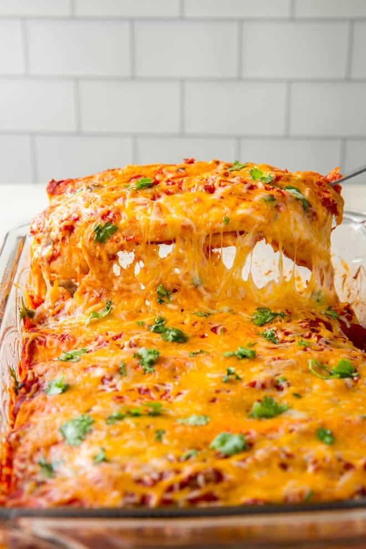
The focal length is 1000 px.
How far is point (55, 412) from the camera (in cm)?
57.0
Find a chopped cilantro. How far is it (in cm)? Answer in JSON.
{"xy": [334, 371], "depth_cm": 59.8}
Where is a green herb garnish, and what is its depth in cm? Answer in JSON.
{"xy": [267, 408], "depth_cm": 55.8}
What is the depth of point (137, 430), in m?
0.538
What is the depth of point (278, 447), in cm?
52.3
